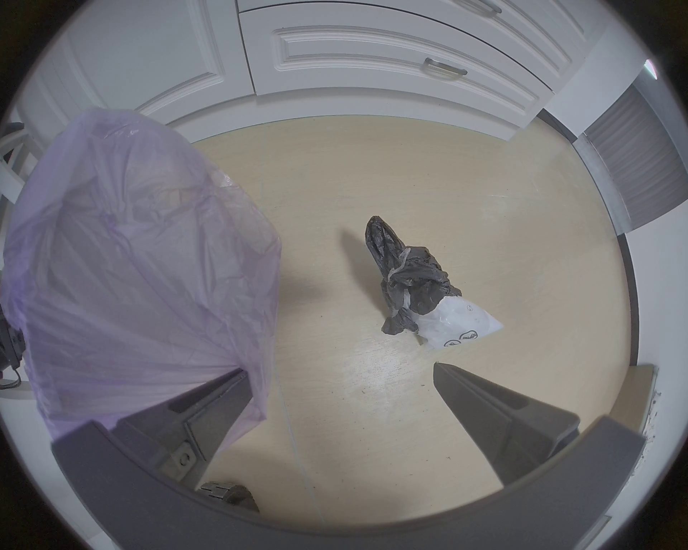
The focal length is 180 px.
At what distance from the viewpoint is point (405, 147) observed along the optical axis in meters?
0.357

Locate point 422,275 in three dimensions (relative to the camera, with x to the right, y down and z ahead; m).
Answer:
(0.070, 0.000, 0.158)

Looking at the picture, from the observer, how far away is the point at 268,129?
0.341m

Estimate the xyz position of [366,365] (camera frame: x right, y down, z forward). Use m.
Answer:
(0.034, 0.131, 0.255)

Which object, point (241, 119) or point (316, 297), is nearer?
point (316, 297)

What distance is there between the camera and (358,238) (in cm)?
29.9

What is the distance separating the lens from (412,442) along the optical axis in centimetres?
22.8

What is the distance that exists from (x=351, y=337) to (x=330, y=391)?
0.086 m

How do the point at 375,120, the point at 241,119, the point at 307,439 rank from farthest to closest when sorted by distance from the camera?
the point at 375,120 > the point at 241,119 > the point at 307,439

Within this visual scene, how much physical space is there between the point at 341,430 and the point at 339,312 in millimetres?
183

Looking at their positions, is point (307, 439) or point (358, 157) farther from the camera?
point (358, 157)

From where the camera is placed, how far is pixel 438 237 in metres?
0.311

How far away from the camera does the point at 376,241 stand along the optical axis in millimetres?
206

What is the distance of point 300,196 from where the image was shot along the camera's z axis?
1.018 ft

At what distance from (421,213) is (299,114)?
14.21 inches

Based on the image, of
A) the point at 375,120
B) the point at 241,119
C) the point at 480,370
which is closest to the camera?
the point at 480,370

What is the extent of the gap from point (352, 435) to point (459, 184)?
52.0cm

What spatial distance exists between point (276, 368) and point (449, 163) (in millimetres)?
542

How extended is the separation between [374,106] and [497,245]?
0.426m

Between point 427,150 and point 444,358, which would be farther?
point 427,150

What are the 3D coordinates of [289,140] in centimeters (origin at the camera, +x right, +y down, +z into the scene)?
(-11.7, -29.2, 33.7)

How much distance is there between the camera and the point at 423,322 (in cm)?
22.2

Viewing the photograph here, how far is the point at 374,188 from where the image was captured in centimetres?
32.3
